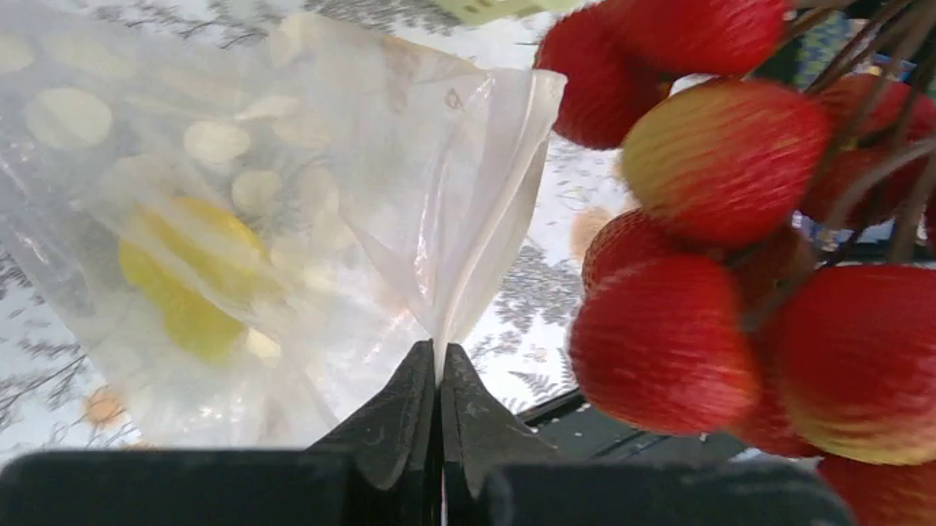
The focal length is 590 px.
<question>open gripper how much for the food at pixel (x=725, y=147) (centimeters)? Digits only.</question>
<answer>3.5</answer>
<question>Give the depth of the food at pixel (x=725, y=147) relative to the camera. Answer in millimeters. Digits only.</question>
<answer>113</answer>
